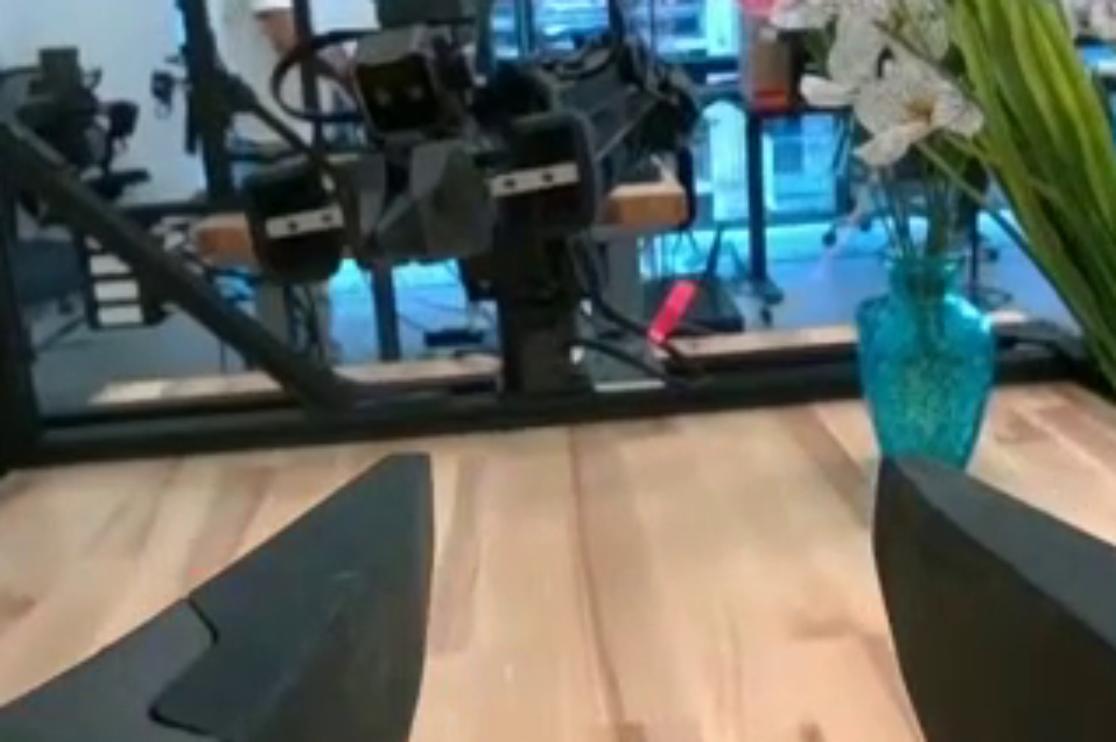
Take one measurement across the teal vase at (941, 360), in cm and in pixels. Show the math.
Real size ≈ 7.0 cm
Endpoints: (858, 360), (991, 360)
Size in pixels = 991 - 858 = 133 px
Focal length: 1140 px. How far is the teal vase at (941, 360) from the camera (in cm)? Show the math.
Depth = focal length × real size / size in pixels = 1140 × 7.0 / 133 = 60.0 cm
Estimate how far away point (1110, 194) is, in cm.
28.9
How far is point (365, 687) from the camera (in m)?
0.079
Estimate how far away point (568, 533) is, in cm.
60.4
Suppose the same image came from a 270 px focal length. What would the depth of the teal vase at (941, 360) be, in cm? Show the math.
Depth = focal length × real size / size in pixels = 270 × 7.0 / 133 = 14.2 cm
